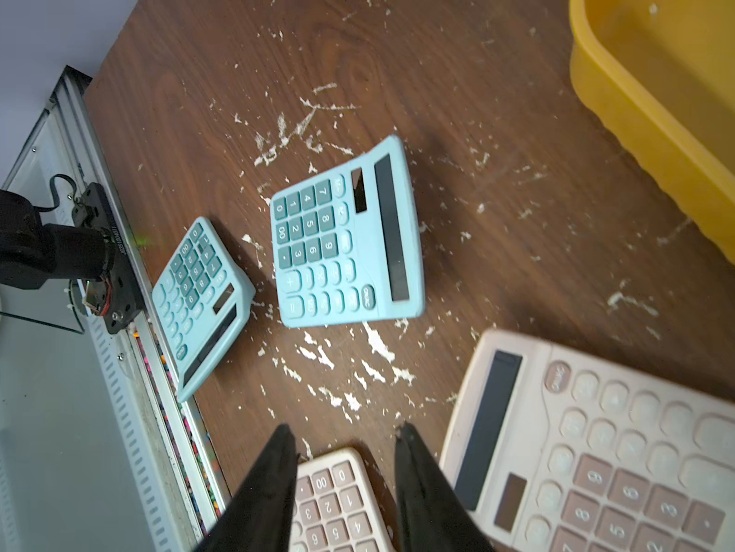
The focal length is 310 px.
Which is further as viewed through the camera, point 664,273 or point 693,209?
point 664,273

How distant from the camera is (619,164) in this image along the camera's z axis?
203 mm

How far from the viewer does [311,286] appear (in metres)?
0.261

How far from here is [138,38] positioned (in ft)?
1.314

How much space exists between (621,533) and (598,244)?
0.151 meters

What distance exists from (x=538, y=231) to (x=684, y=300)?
0.082 metres

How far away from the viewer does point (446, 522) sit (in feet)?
0.212

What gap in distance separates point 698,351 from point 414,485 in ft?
0.681

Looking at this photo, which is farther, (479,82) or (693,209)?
(479,82)

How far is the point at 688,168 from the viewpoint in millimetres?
146

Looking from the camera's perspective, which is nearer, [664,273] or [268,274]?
[664,273]

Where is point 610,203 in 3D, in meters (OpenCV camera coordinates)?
(0.148, -0.042, 0.205)

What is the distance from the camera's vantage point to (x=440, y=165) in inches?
9.57

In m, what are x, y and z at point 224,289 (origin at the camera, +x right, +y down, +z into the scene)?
(-0.140, 0.012, 0.291)

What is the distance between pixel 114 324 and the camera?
0.381 metres

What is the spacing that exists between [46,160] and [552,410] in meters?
0.753

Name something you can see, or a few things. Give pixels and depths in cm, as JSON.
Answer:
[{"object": "box", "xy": [686, 104], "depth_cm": 19.1}]

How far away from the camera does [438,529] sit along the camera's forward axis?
0.208 feet
